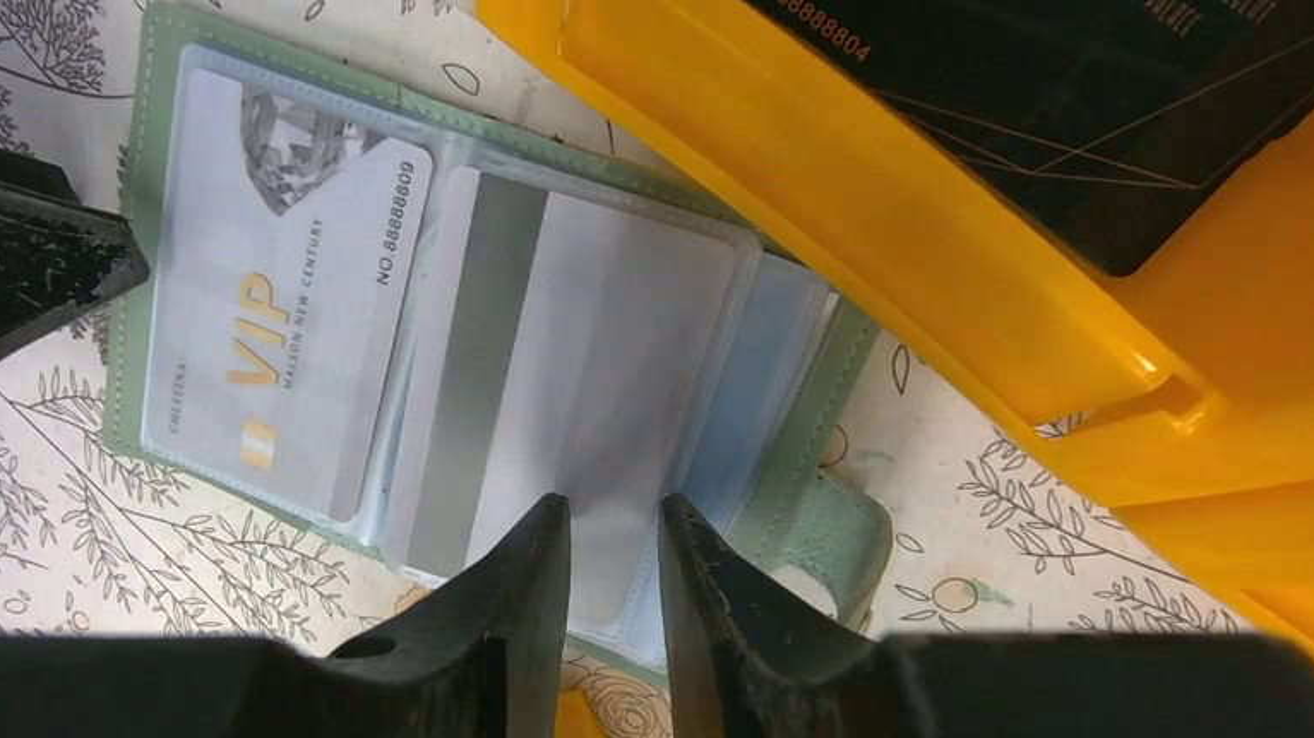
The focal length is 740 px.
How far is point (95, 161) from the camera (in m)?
0.17
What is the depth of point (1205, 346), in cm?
9.6
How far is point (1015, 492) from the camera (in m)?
0.14
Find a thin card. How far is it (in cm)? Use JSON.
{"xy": [293, 189], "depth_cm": 15.2}
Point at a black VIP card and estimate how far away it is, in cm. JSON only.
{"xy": [1107, 101], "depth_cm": 11.4}
